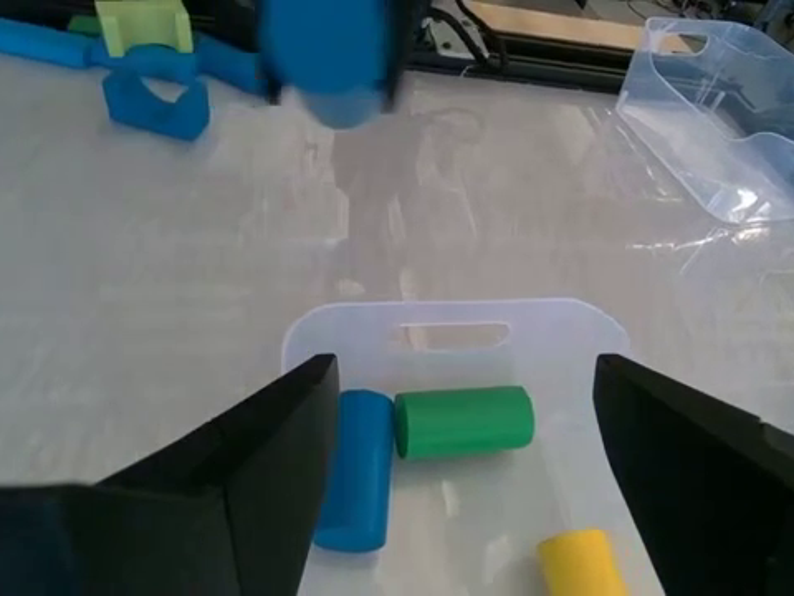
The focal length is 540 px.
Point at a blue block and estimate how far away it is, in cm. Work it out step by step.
Location: (356, 472)
Edges: (347, 552), (374, 391)
Apparent size = sqrt((374 - 347)**2 + (552 - 391)**2) = 163 px
Physical size ~ 6.4 cm
Distance from the camera = focal length * physical size / apparent size = 540 * 6.4 / 163 = 21.2 cm
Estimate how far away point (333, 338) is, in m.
0.208
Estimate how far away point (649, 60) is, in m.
0.475
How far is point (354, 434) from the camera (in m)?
0.223
